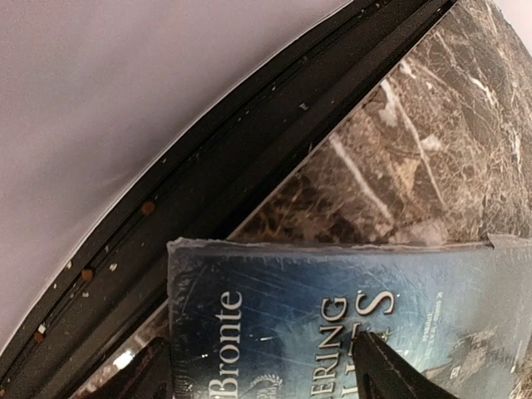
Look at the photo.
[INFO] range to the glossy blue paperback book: 9 cm
